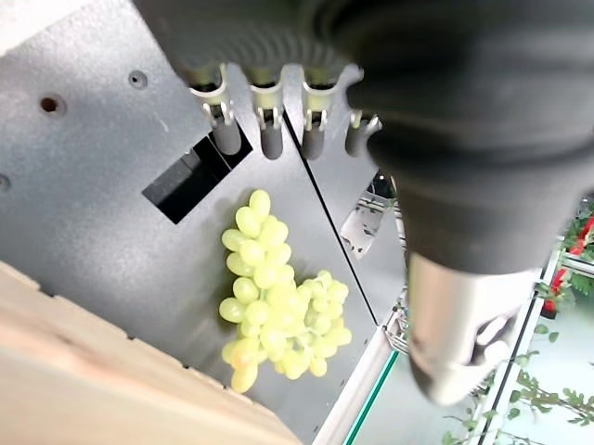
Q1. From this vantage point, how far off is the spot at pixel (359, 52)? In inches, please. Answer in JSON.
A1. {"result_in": 2.2}

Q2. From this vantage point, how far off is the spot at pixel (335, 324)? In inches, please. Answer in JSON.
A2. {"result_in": 13.0}

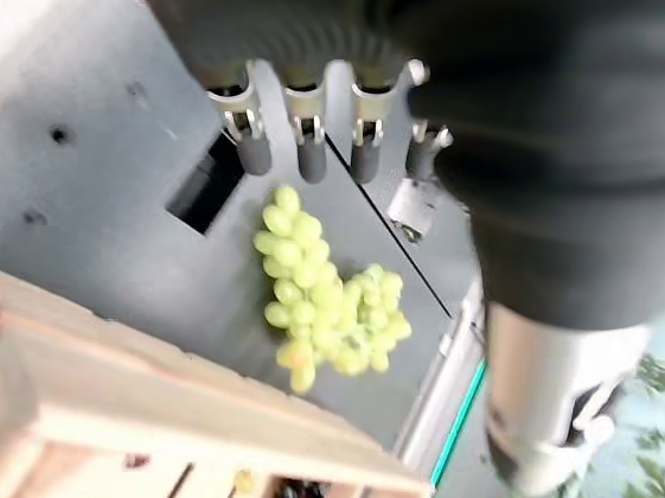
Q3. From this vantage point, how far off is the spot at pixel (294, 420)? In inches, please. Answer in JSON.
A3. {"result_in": 10.6}

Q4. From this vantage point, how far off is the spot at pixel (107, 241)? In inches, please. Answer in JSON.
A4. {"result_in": 9.2}

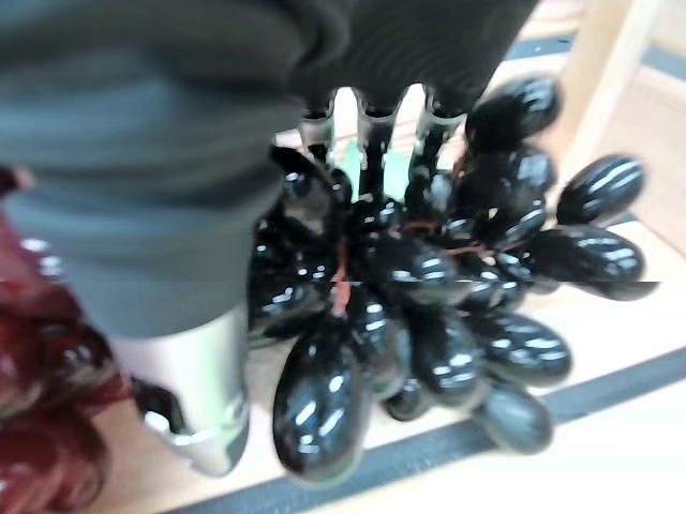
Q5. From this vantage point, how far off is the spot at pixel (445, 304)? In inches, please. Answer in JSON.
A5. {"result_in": 3.5}

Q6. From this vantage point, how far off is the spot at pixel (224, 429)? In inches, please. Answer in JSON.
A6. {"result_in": 2.9}

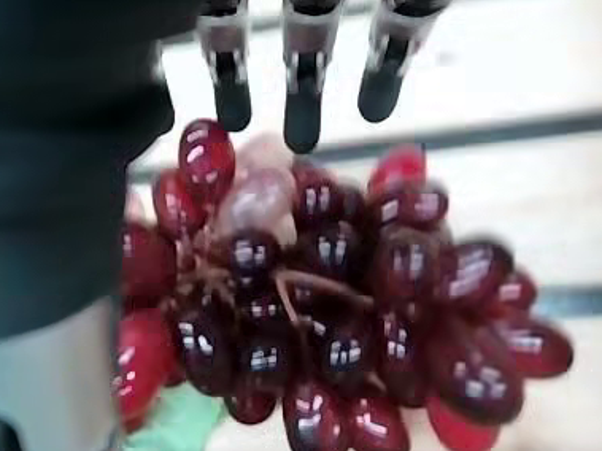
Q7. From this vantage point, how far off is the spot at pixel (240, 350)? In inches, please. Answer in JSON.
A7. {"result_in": 6.5}

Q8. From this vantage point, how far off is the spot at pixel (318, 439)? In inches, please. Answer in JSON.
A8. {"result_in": 6.2}

